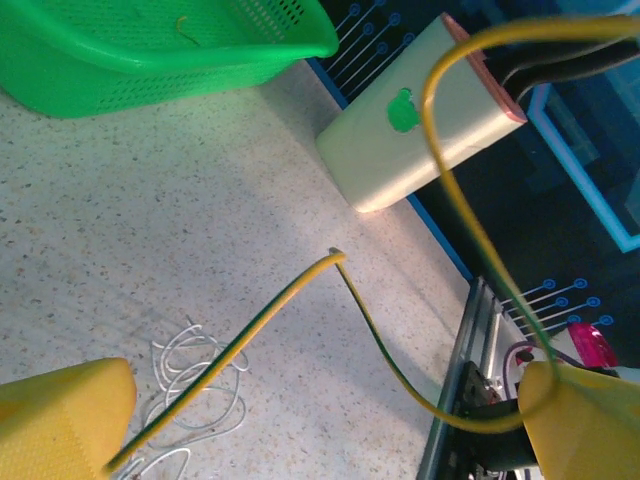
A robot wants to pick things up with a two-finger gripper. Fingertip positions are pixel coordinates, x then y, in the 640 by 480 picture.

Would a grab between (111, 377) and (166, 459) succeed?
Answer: No

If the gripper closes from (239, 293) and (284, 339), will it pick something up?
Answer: Yes

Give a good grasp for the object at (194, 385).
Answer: [[248, 301], [272, 334]]

